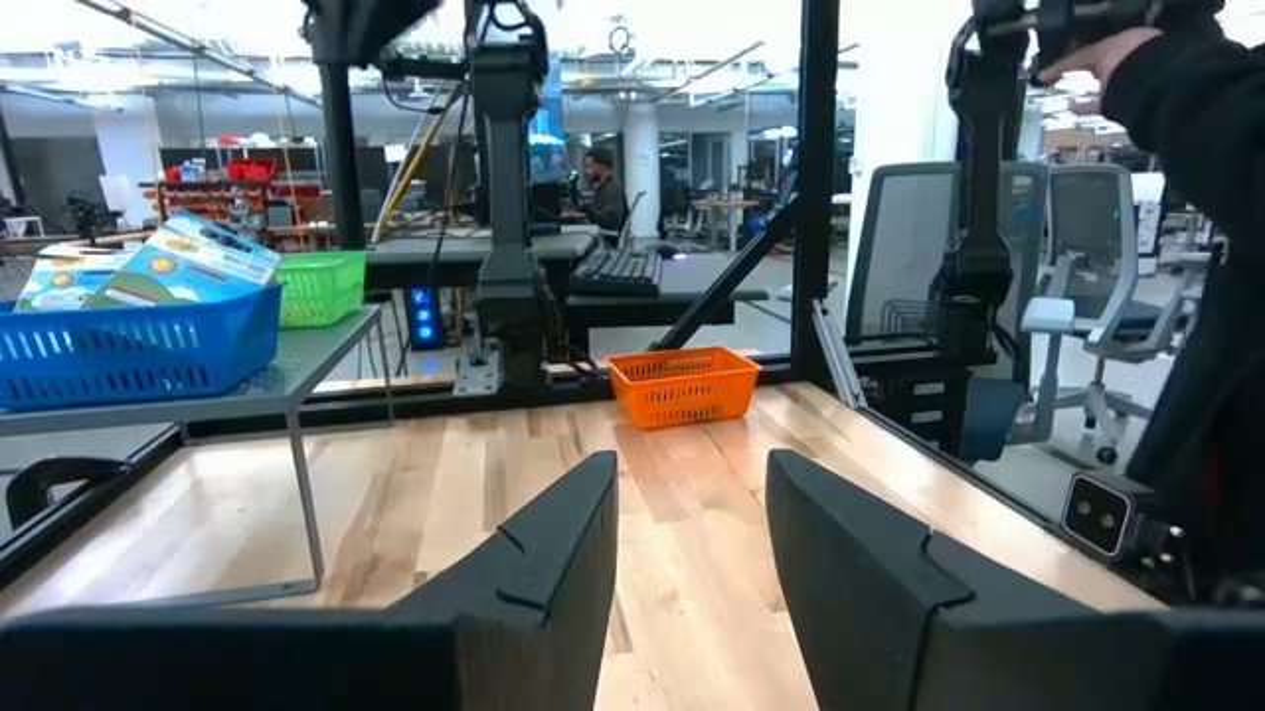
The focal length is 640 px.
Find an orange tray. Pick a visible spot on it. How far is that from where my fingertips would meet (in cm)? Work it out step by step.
Where the fingertips would meet: at (697, 474), depth: about 11.0 cm
Orange tray: at (678, 386), depth: about 66.4 cm
Forward = object depth - fingertip depth = 66.4 - 11.0 = 55.4 cm
Right of the fingertips: about 3.2 cm
Down from the fingertips: about 0.6 cm
Straight-line distance = sqrt(forward^2 + right^2 + down^2) = sqrt(55.4^2 + 3.2^2 + 0.6^2) = 55.5 cm
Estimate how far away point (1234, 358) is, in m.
0.386
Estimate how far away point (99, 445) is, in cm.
61.2
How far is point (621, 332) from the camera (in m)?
1.127
